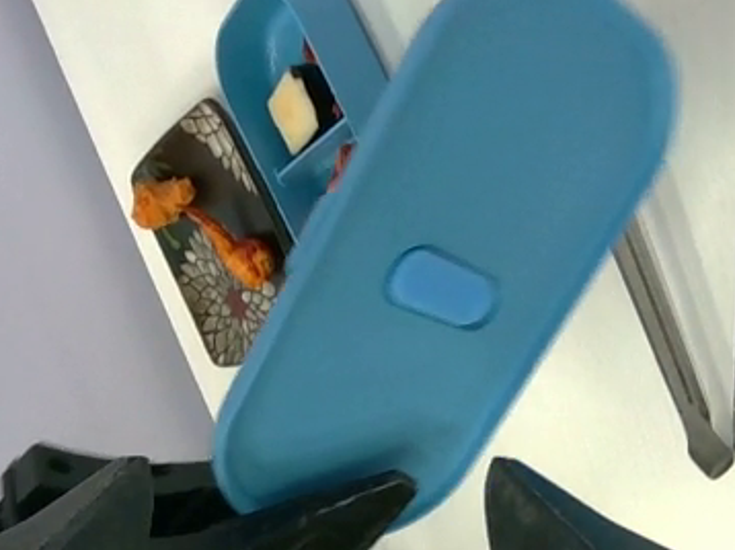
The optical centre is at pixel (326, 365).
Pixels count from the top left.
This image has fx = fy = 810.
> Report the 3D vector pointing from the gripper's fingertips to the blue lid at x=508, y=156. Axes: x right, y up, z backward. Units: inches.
(2.1, 3.1, -3.1)
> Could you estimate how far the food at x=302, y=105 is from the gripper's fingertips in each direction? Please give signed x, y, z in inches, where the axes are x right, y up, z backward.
(-0.5, 6.8, -12.6)
